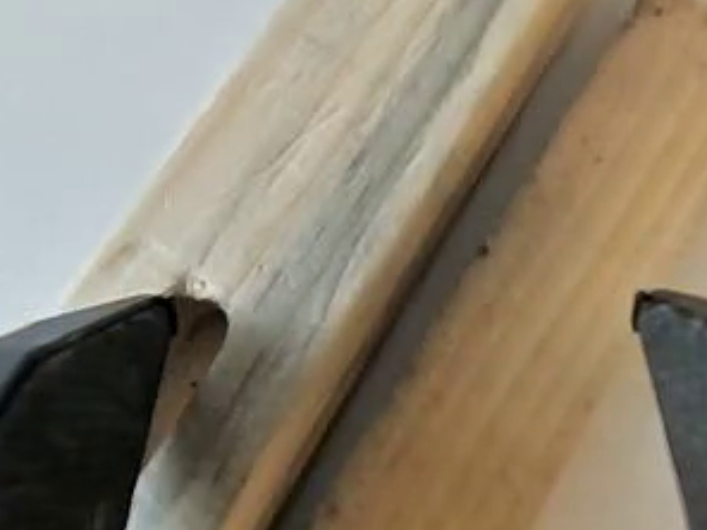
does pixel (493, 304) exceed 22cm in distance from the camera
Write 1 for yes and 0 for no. 0
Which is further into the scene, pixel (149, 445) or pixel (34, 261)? Pixel (34, 261)
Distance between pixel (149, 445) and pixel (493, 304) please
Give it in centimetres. About 5.0cm
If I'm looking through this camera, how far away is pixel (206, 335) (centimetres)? About 10.0cm
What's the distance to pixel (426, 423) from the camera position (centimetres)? About 10.1cm
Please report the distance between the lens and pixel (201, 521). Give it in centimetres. About 9.1cm
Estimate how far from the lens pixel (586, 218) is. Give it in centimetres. About 10.7cm
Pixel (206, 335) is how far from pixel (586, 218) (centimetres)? About 5.8cm
